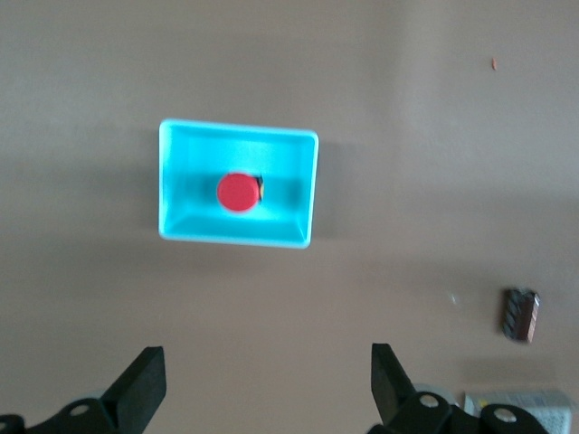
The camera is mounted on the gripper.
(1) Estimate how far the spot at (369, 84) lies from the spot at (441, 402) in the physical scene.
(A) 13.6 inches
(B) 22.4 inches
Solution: A
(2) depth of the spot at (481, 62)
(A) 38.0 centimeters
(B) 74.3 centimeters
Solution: A
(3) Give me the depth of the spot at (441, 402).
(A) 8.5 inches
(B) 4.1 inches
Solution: B
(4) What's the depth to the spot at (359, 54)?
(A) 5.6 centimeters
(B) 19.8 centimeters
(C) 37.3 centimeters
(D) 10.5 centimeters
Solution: C
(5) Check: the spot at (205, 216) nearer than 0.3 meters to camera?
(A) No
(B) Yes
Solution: A
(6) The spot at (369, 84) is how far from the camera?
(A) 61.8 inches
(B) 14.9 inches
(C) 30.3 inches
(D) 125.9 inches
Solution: B
